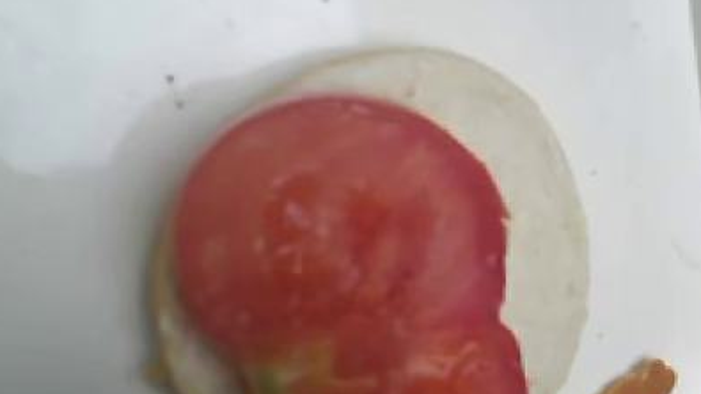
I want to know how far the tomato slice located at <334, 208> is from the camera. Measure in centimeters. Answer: ~13.4 cm
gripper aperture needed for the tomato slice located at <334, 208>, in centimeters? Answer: ~3.4 cm
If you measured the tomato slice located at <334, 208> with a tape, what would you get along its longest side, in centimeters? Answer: ~5.4 cm
